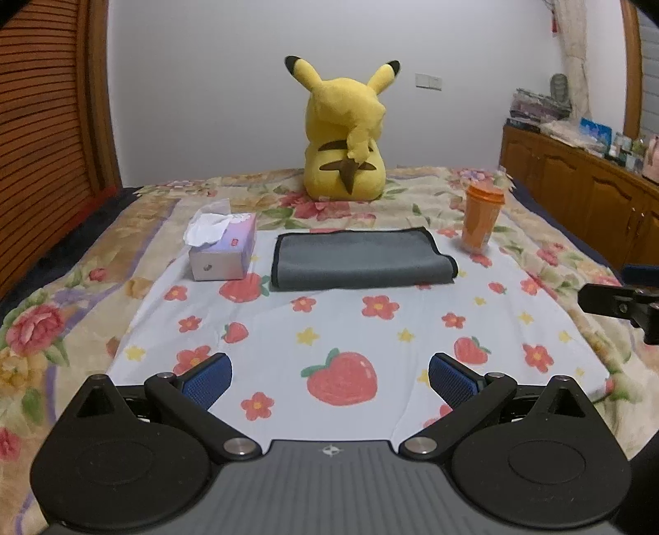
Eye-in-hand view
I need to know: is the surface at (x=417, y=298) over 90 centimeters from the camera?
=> Nope.
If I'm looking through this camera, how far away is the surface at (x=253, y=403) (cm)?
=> 29.7 centimeters.
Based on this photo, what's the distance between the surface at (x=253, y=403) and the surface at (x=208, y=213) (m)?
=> 0.369 meters.
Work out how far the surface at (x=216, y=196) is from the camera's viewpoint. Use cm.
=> 88.1 centimeters.
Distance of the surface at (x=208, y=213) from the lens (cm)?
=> 52.1 centimeters.
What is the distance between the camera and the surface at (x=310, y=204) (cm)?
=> 78.8 centimeters.
